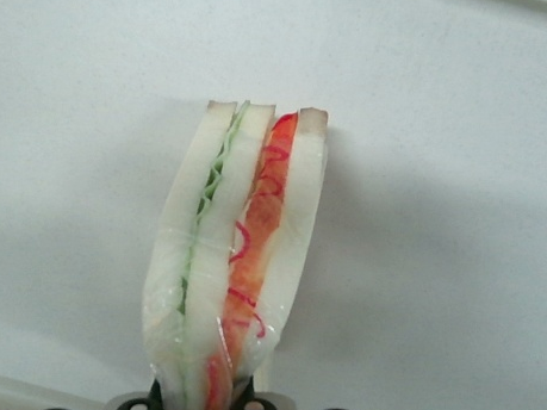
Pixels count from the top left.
[request] What's nearer the camera in this picture, the wedge located at (236, 278) or the tray located at (4, 147)?
[reply] The wedge.
[request] Which has the larger distance to the camera, the spot at (101, 206) or the spot at (265, 206)?
[reply] The spot at (101, 206).
[request] Quick one: depth of the spot at (409, 280)?
[reply] Around 22.7 cm.
[request] What distance is the spot at (378, 31) from the camera at?
[reply] Around 20.1 cm.
